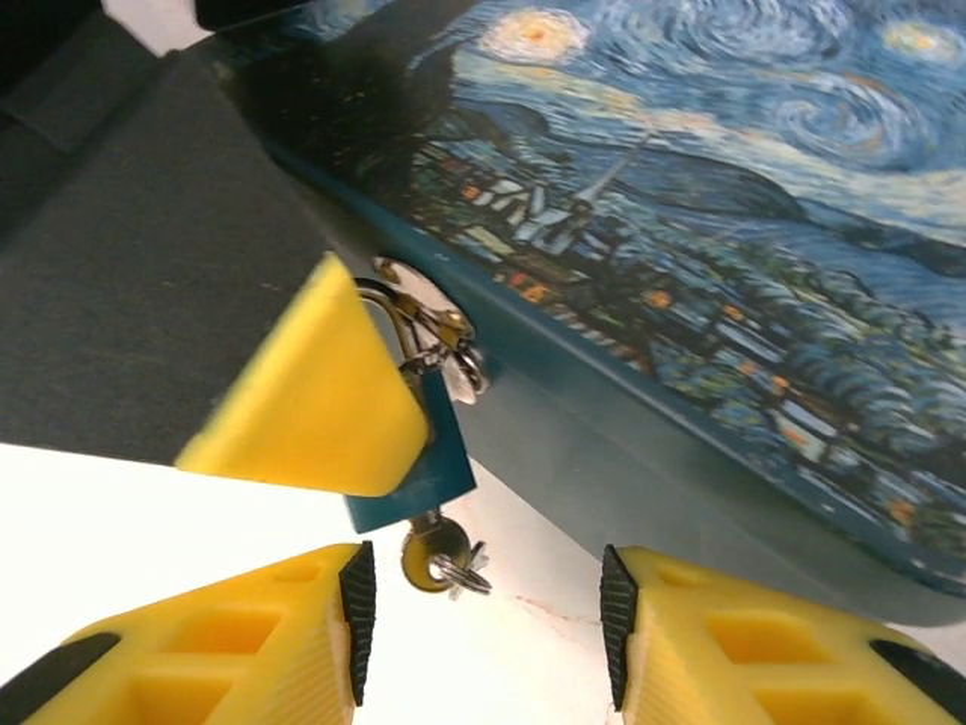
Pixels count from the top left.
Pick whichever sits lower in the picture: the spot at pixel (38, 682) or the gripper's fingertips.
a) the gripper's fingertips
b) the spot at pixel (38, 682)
b) the spot at pixel (38, 682)
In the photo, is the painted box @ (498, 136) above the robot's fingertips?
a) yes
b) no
a) yes
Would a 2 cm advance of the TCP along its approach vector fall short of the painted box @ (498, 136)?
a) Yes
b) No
a) Yes
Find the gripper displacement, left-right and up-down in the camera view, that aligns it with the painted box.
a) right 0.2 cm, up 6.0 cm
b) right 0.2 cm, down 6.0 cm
a) right 0.2 cm, up 6.0 cm
